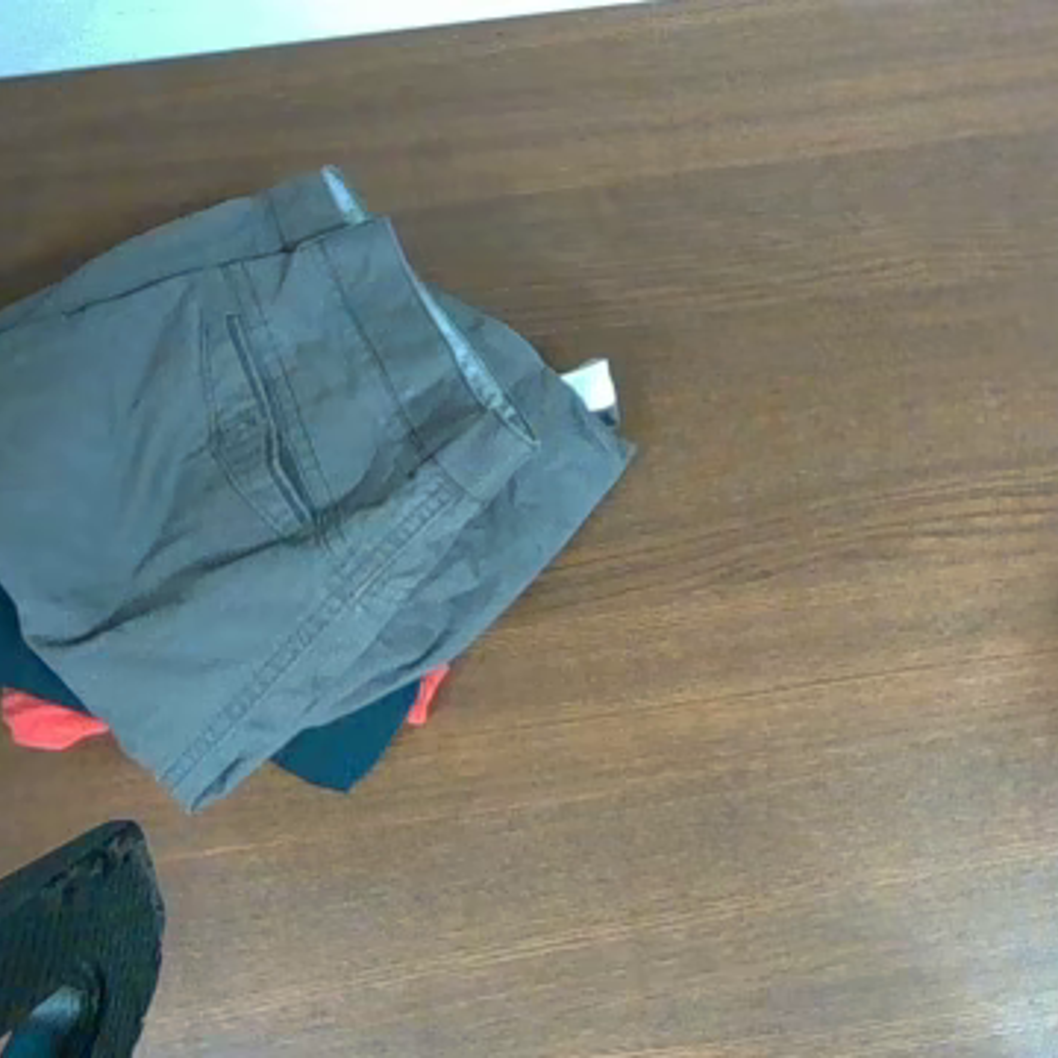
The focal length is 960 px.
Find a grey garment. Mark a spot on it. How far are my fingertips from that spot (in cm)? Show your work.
Where the fingertips would meet: pixel (619, 868), depth: about 9.5 cm
Grey garment: pixel (263, 465), depth: about 44.0 cm
Ahead = object depth - fingertip depth = 44.0 - 9.5 = 34.5 cm
Right of the fingertips: about -16.8 cm
Down from the fingertips: about -6.4 cm
Straight-line distance = sqrt(ahead^2 + right^2 + down^2) = sqrt(34.5^2 + (-16.8)^2 + (-6.4)^2) = 38.9 cm
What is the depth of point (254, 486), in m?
0.435
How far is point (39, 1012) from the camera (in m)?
0.078
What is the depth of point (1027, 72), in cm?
64.4
